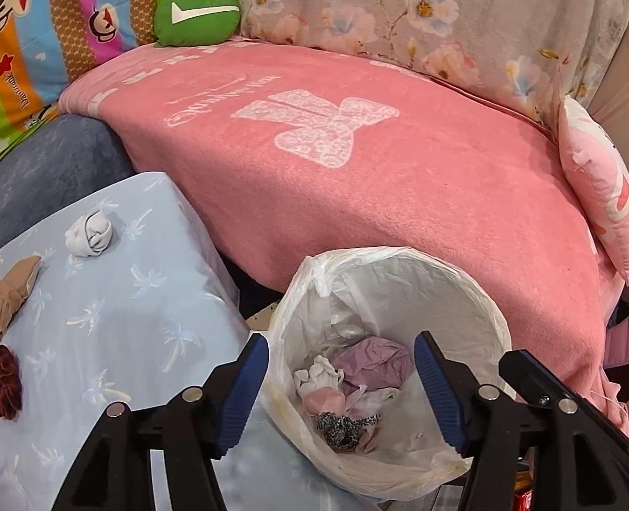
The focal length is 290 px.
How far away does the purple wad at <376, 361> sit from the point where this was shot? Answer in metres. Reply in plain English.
The camera sees the purple wad at <376, 361> at a depth of 0.388 metres.
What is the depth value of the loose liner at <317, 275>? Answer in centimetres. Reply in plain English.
From the viewpoint of this photo, the loose liner at <317, 275> is 27.5 centimetres away.
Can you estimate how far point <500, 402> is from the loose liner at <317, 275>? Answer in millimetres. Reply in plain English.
A string stretched from the loose liner at <317, 275> to point <500, 402> would measure 217 millimetres.
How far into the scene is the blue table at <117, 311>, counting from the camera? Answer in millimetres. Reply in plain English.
In this image, the depth of the blue table at <117, 311> is roughly 243 millimetres.
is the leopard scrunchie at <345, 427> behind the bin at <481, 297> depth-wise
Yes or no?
yes
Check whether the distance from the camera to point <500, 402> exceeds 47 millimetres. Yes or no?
yes
